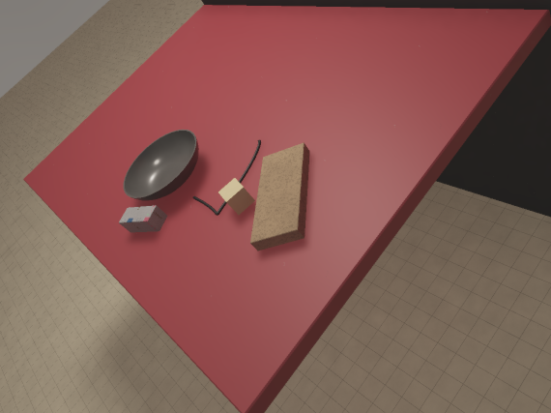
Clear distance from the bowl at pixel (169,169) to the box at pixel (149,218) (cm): 1.3
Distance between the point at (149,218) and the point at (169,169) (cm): 15.8
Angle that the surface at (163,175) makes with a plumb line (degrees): 88
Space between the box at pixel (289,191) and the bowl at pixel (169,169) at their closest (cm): 15.0
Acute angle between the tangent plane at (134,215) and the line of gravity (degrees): 90
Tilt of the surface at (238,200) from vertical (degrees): 1
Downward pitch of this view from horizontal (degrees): 39
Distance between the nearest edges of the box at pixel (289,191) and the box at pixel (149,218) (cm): 21.1
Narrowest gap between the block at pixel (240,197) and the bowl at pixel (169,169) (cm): 11.7
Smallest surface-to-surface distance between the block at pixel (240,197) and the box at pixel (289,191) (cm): 1.9
